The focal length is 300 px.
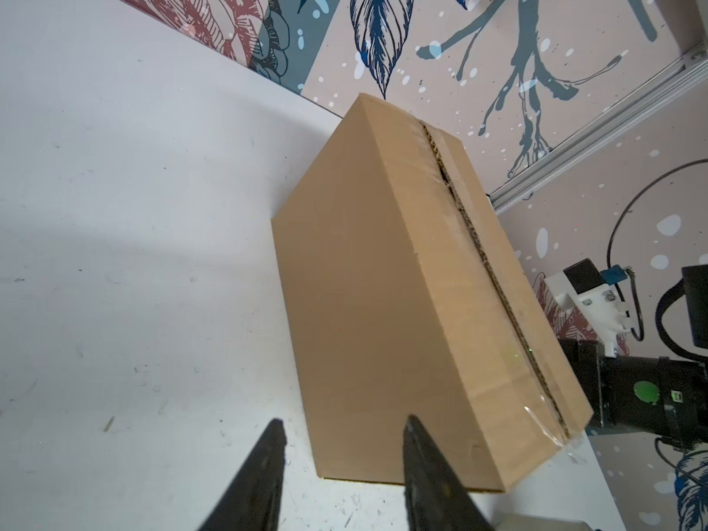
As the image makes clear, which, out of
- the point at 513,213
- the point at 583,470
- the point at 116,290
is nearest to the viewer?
the point at 116,290

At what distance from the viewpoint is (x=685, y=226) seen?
1.717 ft

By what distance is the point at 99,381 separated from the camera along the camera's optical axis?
0.19 metres

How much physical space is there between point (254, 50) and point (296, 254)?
13.55 inches

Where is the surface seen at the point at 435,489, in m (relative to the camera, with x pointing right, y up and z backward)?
(0.018, -0.046, -0.068)

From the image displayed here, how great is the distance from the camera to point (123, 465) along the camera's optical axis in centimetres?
18.0

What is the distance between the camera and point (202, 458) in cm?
20.5

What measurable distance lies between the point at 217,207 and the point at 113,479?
210 millimetres

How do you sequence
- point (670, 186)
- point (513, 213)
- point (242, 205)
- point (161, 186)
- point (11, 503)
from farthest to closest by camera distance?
point (513, 213)
point (670, 186)
point (242, 205)
point (161, 186)
point (11, 503)

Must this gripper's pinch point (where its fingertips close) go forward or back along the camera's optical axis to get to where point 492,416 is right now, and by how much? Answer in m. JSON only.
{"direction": "forward", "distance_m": 0.055}

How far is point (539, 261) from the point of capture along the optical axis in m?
0.71

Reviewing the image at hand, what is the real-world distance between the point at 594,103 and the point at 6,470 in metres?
0.90

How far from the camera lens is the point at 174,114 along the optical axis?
1.014 ft

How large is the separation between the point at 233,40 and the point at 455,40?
34.4cm

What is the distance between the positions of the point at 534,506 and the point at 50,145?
610 mm

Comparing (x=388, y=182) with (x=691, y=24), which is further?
(x=691, y=24)

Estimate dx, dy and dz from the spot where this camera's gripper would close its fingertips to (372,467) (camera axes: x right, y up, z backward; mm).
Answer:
(16, -72, -100)

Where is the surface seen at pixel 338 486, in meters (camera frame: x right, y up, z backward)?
(-0.014, -0.171, -0.252)

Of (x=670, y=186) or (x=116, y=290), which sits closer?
(x=116, y=290)

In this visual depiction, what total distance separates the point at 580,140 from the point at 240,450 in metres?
0.82

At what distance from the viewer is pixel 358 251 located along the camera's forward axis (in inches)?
8.34

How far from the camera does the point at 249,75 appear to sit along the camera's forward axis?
40.9cm

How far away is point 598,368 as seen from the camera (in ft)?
0.86

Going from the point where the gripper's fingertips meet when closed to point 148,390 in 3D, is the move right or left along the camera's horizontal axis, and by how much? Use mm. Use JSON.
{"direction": "left", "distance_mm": 138}

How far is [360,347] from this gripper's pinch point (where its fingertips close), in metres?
0.11

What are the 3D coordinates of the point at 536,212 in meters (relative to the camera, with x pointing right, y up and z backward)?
(0.435, 0.121, -0.732)

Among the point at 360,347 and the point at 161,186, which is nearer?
the point at 360,347
